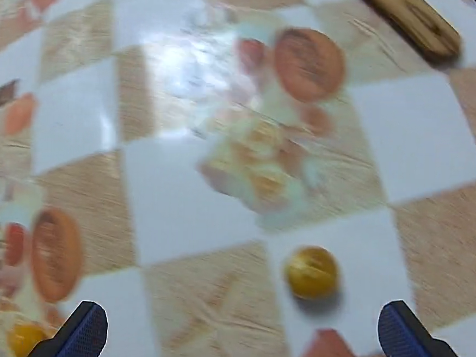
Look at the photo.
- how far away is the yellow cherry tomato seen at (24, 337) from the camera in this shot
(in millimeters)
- 143 mm
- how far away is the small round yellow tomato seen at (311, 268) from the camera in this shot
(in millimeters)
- 132 mm
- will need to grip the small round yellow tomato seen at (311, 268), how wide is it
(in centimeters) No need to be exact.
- 2 cm
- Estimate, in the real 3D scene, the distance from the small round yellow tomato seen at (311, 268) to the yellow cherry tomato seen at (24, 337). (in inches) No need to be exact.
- 6 in
